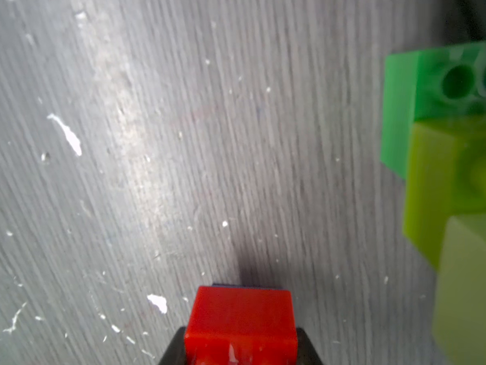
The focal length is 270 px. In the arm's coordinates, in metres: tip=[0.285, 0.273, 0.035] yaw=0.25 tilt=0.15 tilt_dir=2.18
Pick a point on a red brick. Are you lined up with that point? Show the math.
Red brick: at (244, 306)
Where the gripper would land: (252, 341)
Error right in the picture ≈ -0.003 m
Error up in the picture ≈ 0.016 m
Picture right, in the arm's axes = (cos(yaw), sin(yaw)) = (cos(0.25), sin(0.25)) = (0.969, 0.247)
Picture up, in the arm's axes = (-sin(yaw), cos(yaw)) = (-0.247, 0.969)
Move = error right × picture right + error up × picture up = -0.003 × (0.969, 0.247) + 0.016 × (-0.247, 0.969) = (-0.007, 0.015) m
Goal = tip + move = (0.285, 0.273) + (-0.007, 0.015) = (0.278, 0.288) m
Distance to move = √((-0.007)² + 0.015²) = 0.017 m
Lined up (within 0.02 m)? 0.017 < 0.02, so yes
